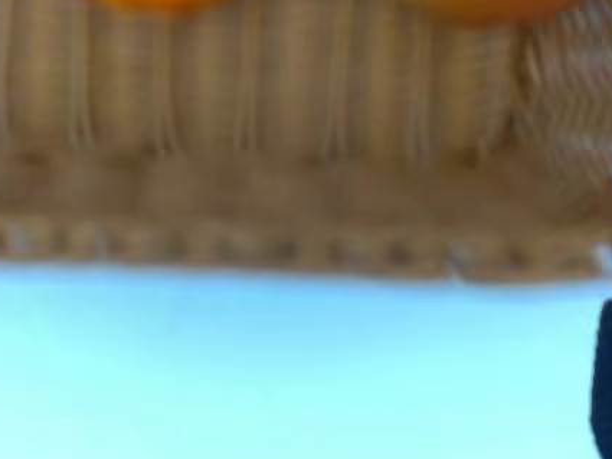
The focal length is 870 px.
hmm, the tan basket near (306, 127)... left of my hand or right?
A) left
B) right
B
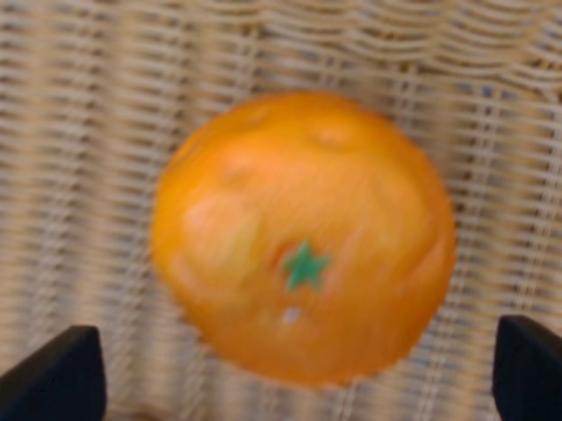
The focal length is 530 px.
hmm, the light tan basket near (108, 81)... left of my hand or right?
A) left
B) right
A
